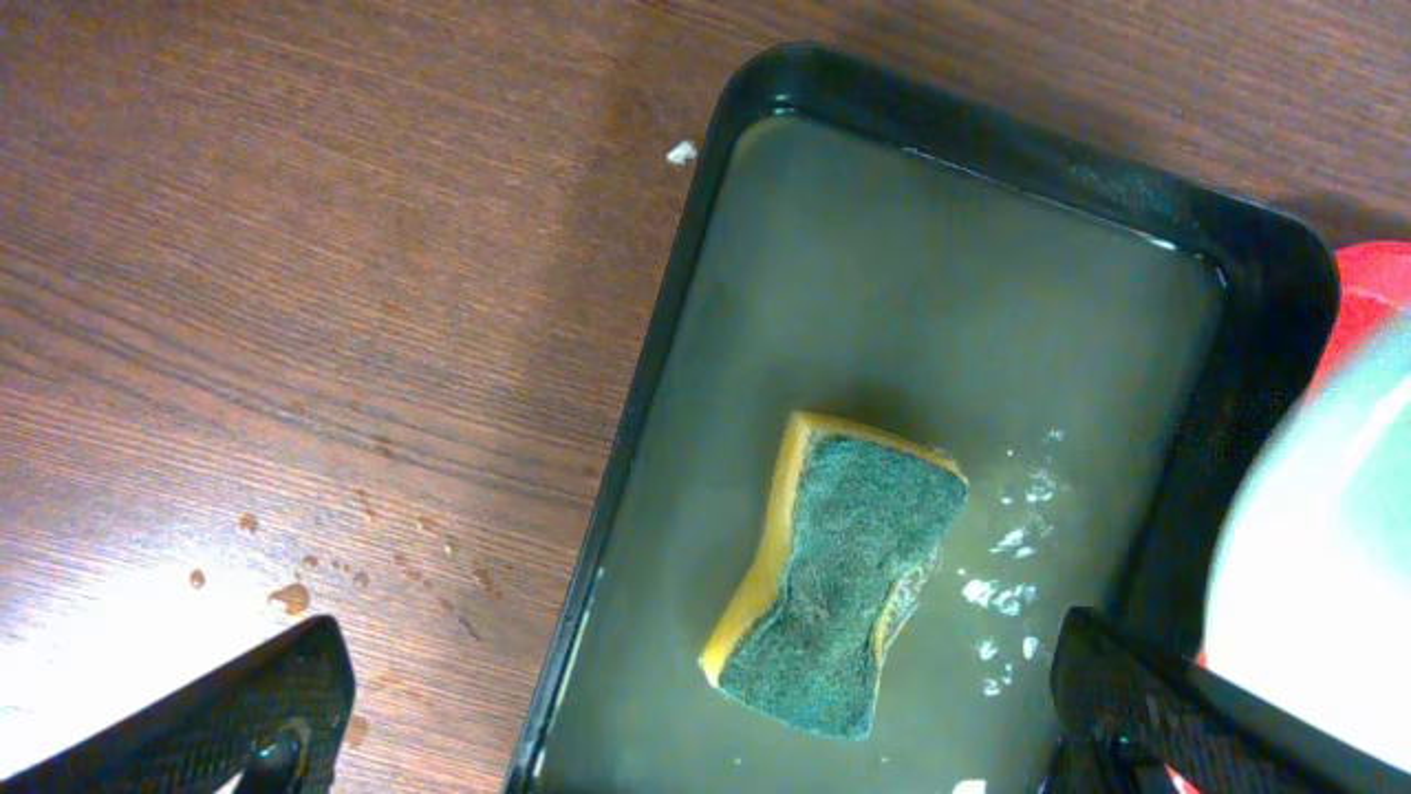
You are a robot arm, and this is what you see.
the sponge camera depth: 217 mm
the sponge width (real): 59 mm
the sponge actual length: 93 mm
